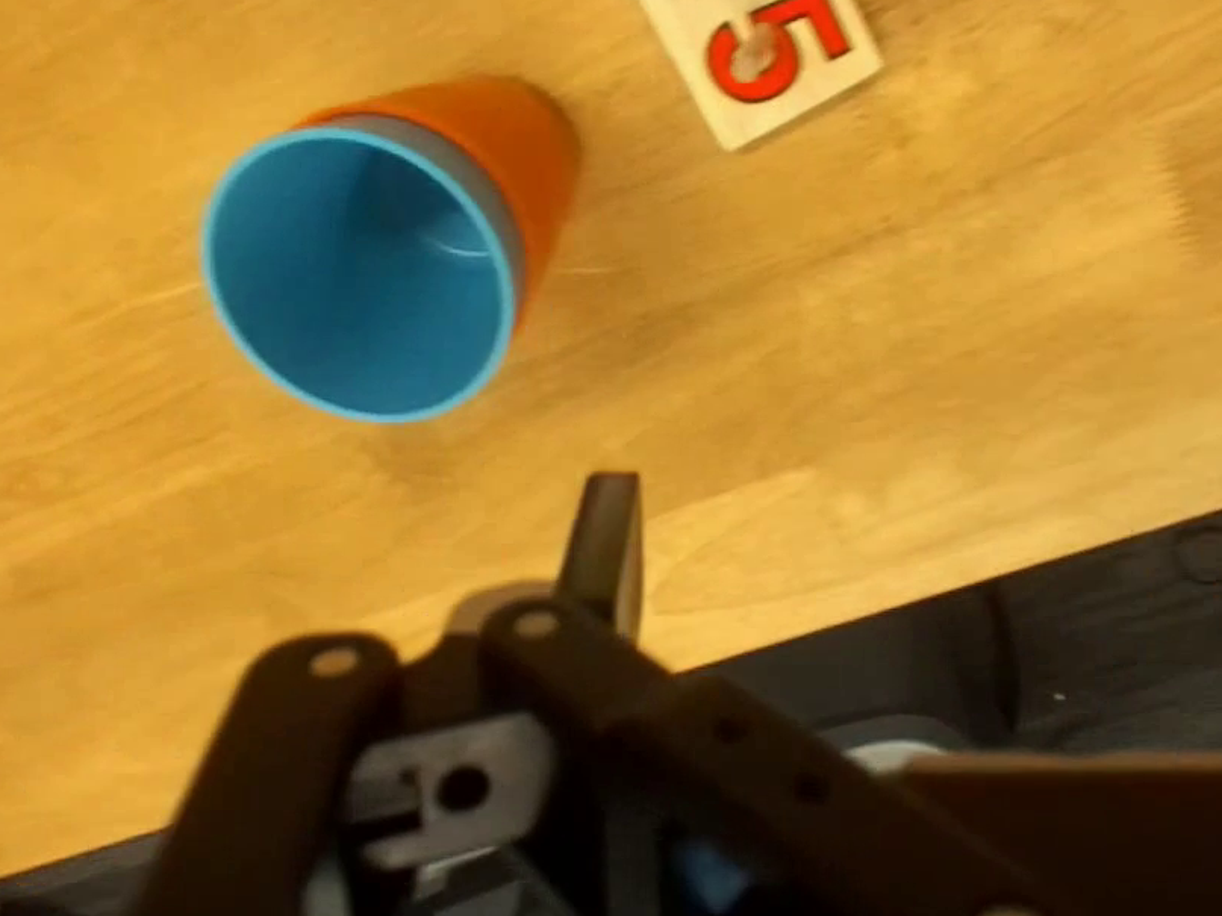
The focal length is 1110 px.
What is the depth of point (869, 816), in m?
0.080
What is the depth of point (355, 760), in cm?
9.6
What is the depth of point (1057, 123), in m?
0.339
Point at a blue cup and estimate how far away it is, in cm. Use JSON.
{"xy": [362, 239], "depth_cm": 33.1}
